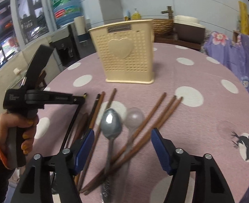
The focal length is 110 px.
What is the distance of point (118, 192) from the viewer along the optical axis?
0.107m

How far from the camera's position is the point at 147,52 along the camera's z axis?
0.681 ft

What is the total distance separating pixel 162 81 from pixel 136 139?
0.559 ft

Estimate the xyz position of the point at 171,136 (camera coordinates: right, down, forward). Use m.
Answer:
(0.077, 0.056, 0.157)

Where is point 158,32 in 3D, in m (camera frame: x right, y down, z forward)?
(0.261, -0.519, 0.659)

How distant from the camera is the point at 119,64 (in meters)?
0.251

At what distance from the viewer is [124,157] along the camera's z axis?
0.468 feet

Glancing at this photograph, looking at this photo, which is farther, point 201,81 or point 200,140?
point 201,81

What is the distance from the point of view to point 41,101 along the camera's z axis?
11.6cm

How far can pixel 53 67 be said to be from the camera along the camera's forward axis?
908 millimetres

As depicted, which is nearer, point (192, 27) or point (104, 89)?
point (104, 89)

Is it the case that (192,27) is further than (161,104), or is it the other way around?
(192,27)

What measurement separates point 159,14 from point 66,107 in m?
1.196

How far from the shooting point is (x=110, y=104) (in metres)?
0.232

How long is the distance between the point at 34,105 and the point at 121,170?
0.155 m

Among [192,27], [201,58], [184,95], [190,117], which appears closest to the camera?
[190,117]

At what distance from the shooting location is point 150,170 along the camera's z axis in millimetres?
125

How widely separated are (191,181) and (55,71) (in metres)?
1.268

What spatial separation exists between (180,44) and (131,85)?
594 millimetres

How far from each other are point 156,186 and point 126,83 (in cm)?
24.1

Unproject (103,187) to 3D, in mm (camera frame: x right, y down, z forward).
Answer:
(-29, 118, 109)

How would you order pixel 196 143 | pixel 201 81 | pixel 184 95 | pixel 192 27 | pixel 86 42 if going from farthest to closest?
pixel 86 42, pixel 192 27, pixel 201 81, pixel 184 95, pixel 196 143

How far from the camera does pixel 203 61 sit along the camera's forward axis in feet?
1.090
